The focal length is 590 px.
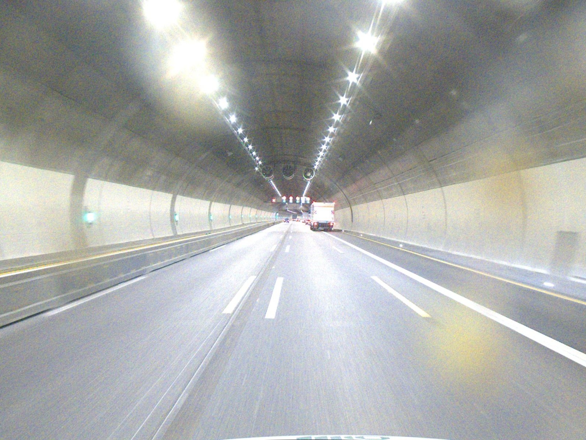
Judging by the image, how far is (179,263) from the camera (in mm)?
19358

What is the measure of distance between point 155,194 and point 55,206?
1610 centimetres

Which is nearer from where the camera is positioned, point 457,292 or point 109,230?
point 457,292

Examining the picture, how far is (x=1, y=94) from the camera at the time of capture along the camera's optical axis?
16.9 metres

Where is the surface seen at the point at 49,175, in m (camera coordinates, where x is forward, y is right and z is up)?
(22.62, -9.17, 1.61)

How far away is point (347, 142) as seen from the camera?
141 ft

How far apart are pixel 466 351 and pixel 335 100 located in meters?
26.0

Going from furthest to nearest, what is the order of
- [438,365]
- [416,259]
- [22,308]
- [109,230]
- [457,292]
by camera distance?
[109,230], [416,259], [457,292], [22,308], [438,365]

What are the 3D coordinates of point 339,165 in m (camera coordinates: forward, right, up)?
(58.59, 4.61, 5.10)

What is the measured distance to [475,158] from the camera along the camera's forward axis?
22.3 meters

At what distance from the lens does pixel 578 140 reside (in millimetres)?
14479

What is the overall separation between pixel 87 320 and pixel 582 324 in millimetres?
7428

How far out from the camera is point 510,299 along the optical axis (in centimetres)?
1163

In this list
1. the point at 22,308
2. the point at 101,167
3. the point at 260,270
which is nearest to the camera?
the point at 22,308

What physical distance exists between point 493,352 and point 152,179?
32.6 metres

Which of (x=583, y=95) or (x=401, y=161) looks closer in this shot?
(x=583, y=95)

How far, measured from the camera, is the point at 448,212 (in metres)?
28.4

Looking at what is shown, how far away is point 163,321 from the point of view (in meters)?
8.66

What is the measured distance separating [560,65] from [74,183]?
19.4 metres

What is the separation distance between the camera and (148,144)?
3188cm

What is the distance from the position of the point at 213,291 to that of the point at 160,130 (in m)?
21.0

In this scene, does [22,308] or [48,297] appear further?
[48,297]

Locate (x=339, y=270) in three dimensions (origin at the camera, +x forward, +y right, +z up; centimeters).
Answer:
(1772, 139, -143)
